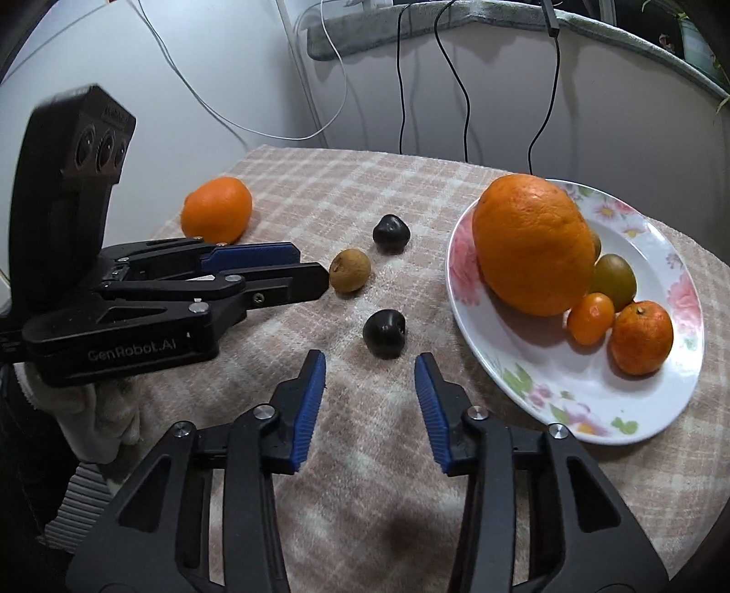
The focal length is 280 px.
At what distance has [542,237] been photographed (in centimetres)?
9.4

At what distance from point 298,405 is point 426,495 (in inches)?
2.89

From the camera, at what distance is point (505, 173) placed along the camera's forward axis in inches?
9.39

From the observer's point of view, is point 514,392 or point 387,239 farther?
point 387,239

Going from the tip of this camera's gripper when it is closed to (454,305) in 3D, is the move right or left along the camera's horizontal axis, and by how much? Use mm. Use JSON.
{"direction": "right", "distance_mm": 38}

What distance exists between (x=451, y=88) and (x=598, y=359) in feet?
1.382

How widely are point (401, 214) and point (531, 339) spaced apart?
0.142 m

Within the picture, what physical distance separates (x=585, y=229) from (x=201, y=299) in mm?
164

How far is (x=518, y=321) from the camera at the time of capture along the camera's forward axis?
13.3 centimetres

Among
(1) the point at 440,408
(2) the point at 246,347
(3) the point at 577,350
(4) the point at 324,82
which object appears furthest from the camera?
(4) the point at 324,82

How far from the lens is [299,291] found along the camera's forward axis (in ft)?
0.427

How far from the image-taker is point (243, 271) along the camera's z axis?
11.6cm

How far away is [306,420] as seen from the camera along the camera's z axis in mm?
82

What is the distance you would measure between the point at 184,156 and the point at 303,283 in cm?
37.9

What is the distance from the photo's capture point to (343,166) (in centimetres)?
29.3

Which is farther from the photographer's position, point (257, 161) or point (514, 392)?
point (257, 161)

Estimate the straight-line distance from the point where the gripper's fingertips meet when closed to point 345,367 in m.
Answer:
0.025

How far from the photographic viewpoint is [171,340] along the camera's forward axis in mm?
69

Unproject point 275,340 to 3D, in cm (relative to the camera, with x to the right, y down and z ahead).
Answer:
(-5.8, 3.3, 16.9)

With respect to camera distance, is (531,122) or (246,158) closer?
(531,122)

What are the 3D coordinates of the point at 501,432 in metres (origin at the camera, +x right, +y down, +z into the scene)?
(0.038, 0.042, 0.066)

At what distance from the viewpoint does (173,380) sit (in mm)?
160

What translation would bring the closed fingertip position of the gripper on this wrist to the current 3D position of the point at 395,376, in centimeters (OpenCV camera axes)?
(1.4, 0.9, 1.1)

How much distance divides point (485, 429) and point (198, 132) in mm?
491

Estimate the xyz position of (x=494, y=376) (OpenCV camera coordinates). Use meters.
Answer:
(0.049, 0.034, 0.097)

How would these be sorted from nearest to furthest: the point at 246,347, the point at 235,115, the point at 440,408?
the point at 440,408 → the point at 246,347 → the point at 235,115

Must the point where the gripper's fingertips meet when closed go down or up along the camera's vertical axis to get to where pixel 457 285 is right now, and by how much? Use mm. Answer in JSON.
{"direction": "up", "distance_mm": 38}
